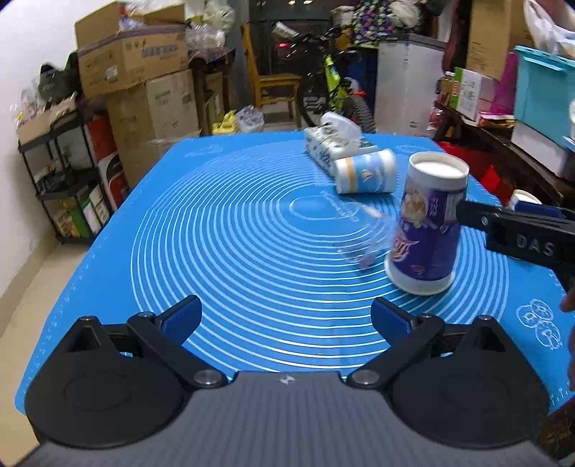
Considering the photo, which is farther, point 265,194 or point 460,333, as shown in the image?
point 265,194

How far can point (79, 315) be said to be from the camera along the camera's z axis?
0.746ft

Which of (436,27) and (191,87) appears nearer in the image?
(191,87)

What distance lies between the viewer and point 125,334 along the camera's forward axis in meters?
0.08

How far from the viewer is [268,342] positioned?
21.9cm

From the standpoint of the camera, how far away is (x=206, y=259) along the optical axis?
0.987ft

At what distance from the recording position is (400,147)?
569 millimetres

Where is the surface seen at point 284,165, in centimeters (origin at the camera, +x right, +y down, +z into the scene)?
(-0.8, -12.9, 48.7)

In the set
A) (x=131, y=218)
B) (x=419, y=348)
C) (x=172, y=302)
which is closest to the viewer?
(x=419, y=348)

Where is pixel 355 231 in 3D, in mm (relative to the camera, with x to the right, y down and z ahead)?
(84, -4, 332)

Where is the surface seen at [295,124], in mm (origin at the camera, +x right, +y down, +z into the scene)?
(64, -952, 2176)

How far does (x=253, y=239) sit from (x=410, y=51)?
1.48m

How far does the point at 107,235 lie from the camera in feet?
1.12

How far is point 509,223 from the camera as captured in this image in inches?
4.29

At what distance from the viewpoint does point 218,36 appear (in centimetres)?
133.4

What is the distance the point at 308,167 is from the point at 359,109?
518 millimetres

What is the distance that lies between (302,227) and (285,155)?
234 millimetres

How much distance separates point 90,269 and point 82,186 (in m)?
0.87

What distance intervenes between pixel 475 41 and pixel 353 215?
1178mm

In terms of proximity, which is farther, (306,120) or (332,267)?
(306,120)

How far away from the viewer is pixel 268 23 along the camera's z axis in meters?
2.30

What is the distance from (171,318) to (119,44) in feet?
3.32

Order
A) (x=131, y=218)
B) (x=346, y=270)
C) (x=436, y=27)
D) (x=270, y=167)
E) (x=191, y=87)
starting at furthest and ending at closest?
(x=436, y=27) → (x=191, y=87) → (x=270, y=167) → (x=131, y=218) → (x=346, y=270)
